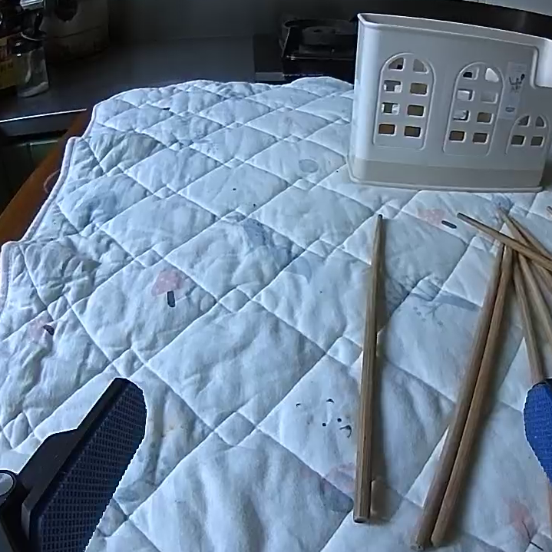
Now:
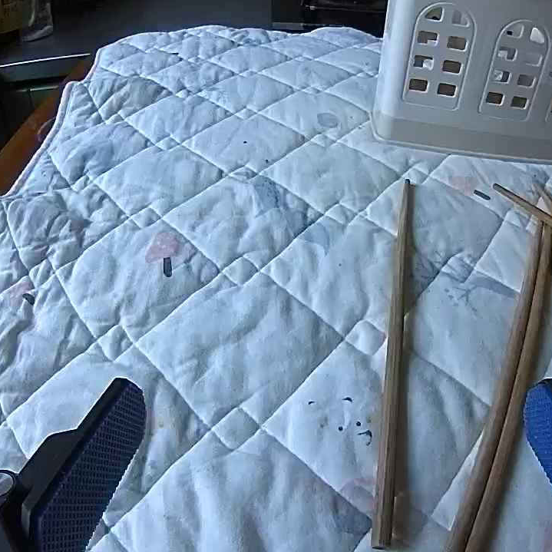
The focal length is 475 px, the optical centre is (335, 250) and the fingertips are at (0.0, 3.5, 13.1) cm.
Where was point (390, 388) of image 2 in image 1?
[365, 390]
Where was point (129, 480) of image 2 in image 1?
[144, 475]
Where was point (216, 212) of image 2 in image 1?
[211, 251]
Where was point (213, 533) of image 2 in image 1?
[217, 513]
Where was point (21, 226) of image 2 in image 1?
[37, 268]
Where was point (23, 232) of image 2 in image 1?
[40, 272]
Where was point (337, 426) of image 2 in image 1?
[321, 423]
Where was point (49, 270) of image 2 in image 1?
[65, 305]
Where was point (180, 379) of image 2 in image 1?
[185, 391]
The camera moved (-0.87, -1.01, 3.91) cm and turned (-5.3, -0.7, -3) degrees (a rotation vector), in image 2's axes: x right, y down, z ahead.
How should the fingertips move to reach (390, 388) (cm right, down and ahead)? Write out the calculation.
Match in image 1: (365, 390)
Lens distortion: small
With the camera's turn undone = (365, 390) rotated by (5.3, 0.7, 3) degrees = (364, 345)
Disparity in y = 345 - 388 = -43 px
Pixels from centre = 345 - 250 = 95 px
Depth = (focal length * move down - pixels from centre * move ahead) / disparity = (475 * (-1.01) - 95 * 3.91) / (-43) = (-479.75 - 371.45) / (-43) = -851.2 / (-43) = 19.8 cm
Right of the camera ≈ 2.4 cm
Down from the camera ≈ 5.9 cm
Offset = (right, down, depth) - fingertips = (2.4, 5.9, 19.8) - (0.0, 3.5, 13.1) = (2.4, 2.4, 6.7) cm
If I closed now, would that point be between the fingertips? no
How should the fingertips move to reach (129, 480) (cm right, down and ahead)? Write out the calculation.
Match in image 1: (144, 475)
Lens distortion: significant, but it mostly cancels in the depth
With the camera's turn undone = (144, 475) rotated by (5.3, 0.7, 3) degrees = (148, 413)
Disparity in y = 413 - 480 = -67 px
Pixels from centre = 413 - 250 = 163 px
Depth = (focal length * move down - pixels from centre * move ahead) / disparity = (475 * (-1.01) - 163 * 3.91) / (-67) = (-479.75 - 637.33) / (-67) = -1117.08 / (-67) = 16.7 cm
Right of the camera ≈ -8.5 cm
Down from the camera ≈ 9.6 cm
Offset = (right, down, depth) - fingertips = (-8.5, 9.6, 16.7) - (0.0, 3.5, 13.1) = (-8.5, 6.1, 3.6) cm
If I closed now, would that point be between the fingertips? no
